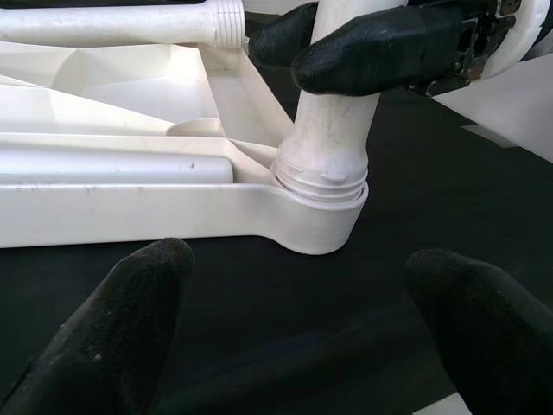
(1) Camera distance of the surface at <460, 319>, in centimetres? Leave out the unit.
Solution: 7.6
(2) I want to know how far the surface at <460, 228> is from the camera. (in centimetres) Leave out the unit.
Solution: 26.0
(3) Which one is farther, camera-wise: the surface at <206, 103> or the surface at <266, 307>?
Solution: surface at <206, 103>
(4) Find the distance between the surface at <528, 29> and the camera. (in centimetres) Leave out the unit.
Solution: 12.9
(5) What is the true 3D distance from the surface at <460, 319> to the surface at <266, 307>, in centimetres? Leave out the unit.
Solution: 11.7
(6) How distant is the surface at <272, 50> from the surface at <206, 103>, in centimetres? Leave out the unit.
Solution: 13.2
